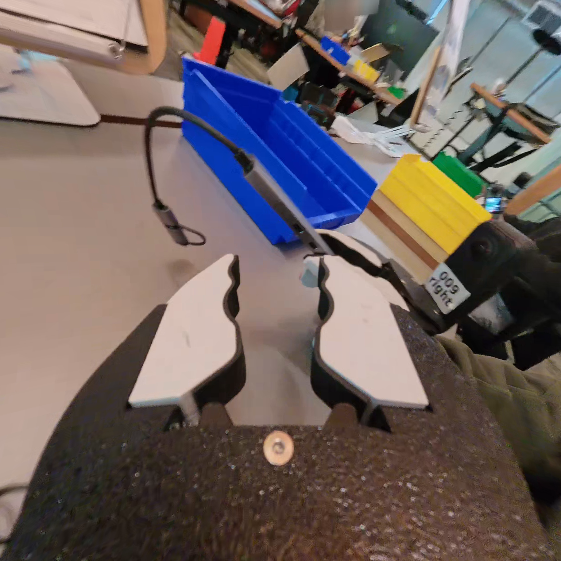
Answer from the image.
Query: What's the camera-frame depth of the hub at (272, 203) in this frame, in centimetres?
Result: 13.6 cm.
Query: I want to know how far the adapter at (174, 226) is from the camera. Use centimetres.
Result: 22.2 cm.
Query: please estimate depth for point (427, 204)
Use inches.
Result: 24.9 in.
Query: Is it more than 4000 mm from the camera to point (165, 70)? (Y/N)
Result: N.
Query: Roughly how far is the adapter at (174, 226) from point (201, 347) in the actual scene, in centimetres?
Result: 17.7 cm.
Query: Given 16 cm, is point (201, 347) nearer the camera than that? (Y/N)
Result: Y.
